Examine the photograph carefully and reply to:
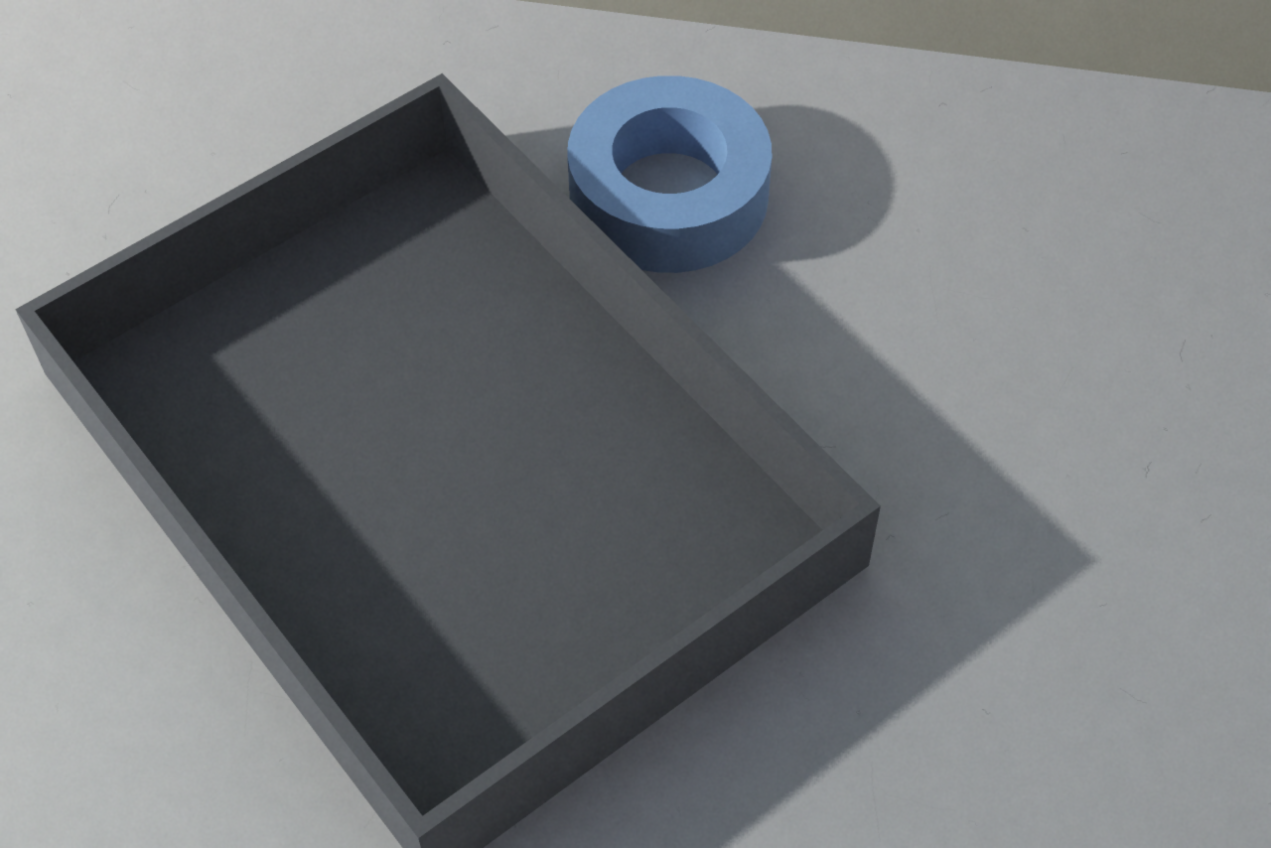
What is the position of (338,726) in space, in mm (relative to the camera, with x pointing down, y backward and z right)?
(67, -414, -66)

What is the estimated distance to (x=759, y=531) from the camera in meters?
0.471

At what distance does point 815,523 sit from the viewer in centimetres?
47.2

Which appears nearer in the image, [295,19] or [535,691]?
[535,691]

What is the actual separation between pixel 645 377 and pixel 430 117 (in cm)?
10.1

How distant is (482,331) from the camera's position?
50.6 centimetres

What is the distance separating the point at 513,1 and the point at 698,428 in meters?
0.170

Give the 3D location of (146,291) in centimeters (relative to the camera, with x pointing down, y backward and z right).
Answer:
(-3.5, -50.1, -13.0)

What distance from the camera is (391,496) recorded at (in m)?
0.477

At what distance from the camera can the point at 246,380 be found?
0.498 m

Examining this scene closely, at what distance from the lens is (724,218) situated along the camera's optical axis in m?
0.508

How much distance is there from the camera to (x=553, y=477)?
0.480 metres

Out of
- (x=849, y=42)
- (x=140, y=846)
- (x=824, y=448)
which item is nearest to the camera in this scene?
(x=140, y=846)

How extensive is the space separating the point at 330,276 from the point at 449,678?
129mm

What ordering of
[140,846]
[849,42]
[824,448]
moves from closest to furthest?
[140,846], [824,448], [849,42]

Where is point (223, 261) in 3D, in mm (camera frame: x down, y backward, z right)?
(-44, -513, -112)

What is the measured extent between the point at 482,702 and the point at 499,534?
0.151ft

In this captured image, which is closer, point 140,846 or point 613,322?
point 140,846

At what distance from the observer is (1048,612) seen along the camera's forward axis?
46.1cm

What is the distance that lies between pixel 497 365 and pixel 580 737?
0.119 meters

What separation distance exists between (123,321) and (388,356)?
0.072 meters

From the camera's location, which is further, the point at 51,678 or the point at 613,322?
the point at 613,322

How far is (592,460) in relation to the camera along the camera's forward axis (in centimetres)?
48.3
